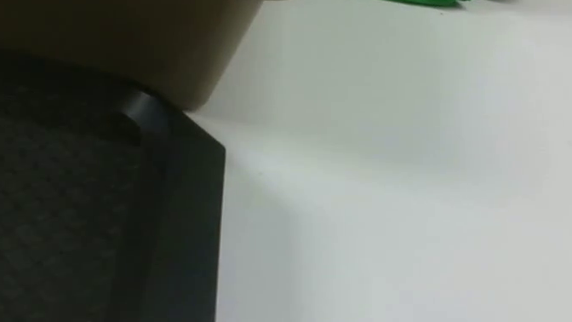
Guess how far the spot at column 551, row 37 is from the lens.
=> 24.5 inches
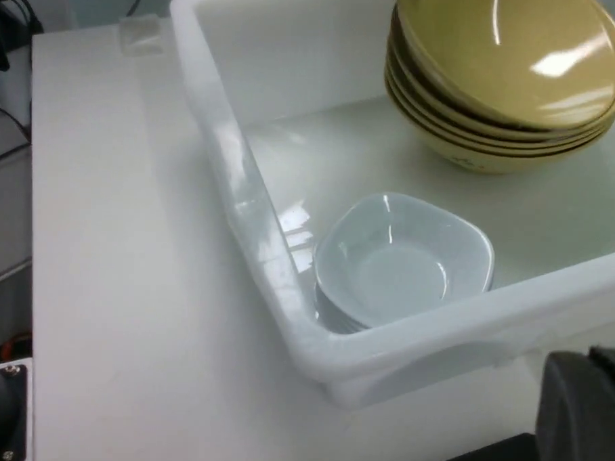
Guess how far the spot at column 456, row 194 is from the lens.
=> 23.3 inches
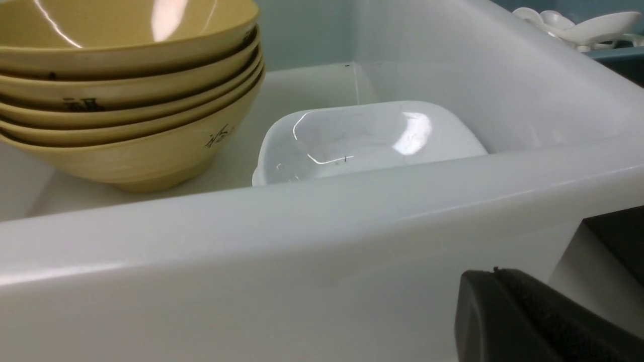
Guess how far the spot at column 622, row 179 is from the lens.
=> 5.7 inches
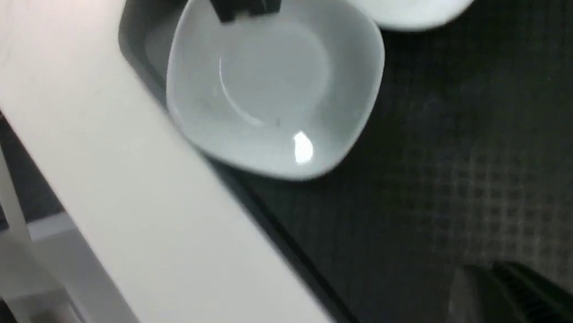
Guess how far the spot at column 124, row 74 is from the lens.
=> 15.0 inches
